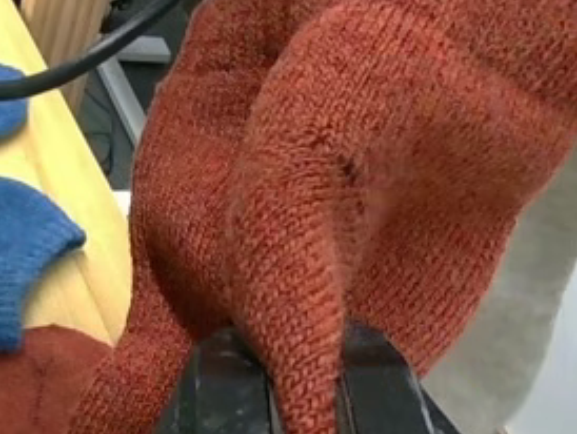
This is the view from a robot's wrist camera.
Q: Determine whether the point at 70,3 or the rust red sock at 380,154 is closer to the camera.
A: Should be the rust red sock at 380,154.
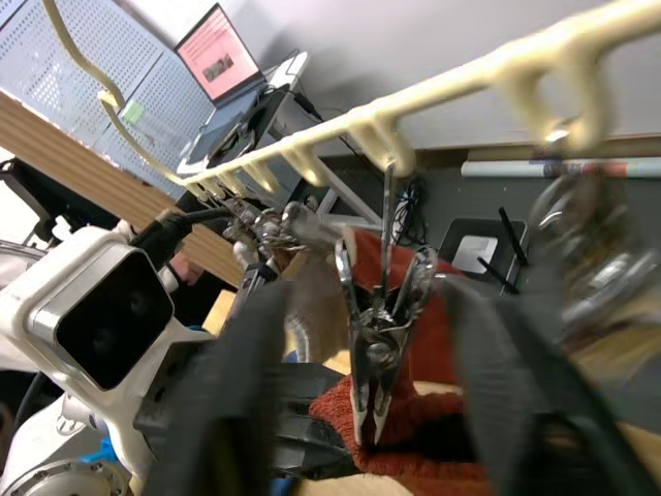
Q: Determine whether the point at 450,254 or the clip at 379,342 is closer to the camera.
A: Should be the clip at 379,342.
